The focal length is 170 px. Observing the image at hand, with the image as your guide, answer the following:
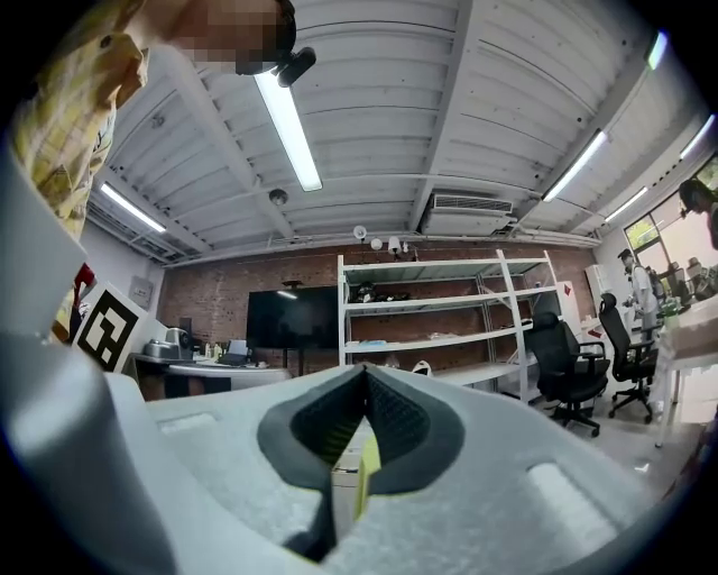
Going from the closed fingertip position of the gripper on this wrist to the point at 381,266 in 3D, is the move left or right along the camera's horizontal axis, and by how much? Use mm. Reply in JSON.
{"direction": "right", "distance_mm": 228}

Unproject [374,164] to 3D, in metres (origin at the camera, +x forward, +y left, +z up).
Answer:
(1.746, -0.141, 1.387)

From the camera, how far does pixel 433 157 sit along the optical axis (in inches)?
56.99

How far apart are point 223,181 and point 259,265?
148.6 cm

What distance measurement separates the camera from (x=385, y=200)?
7.620 ft

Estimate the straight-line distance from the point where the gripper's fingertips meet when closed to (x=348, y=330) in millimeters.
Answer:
2251

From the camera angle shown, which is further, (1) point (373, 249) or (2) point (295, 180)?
(1) point (373, 249)

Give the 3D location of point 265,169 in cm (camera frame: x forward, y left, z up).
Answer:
(163.5, 115.4, 136.0)

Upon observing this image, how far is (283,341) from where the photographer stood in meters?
1.840

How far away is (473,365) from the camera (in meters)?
1.961

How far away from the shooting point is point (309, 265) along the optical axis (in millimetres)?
2663

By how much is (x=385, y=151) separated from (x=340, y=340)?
2.076m

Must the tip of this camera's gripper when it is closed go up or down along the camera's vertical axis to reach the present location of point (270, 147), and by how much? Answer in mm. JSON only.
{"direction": "up", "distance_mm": 1500}

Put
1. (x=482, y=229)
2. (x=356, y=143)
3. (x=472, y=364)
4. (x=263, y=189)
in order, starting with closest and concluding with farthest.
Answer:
(x=356, y=143), (x=263, y=189), (x=472, y=364), (x=482, y=229)

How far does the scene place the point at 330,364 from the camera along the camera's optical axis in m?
2.177

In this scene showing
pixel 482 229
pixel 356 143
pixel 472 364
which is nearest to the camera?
pixel 356 143

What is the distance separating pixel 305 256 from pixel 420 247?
6.244ft

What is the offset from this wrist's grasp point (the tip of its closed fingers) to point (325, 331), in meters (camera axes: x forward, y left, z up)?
(1.741, 0.401, -0.500)

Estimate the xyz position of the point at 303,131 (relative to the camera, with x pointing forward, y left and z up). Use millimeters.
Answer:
(1010, 452, 1164)

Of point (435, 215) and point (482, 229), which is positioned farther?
point (482, 229)

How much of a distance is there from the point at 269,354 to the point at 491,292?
11.078 feet

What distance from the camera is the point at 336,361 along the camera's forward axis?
2.185 meters

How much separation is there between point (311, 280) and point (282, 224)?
3.404ft

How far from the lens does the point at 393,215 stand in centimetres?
264.0

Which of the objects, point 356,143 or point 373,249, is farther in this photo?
point 373,249

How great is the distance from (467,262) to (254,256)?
11.126ft

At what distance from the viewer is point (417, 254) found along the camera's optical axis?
2644 mm
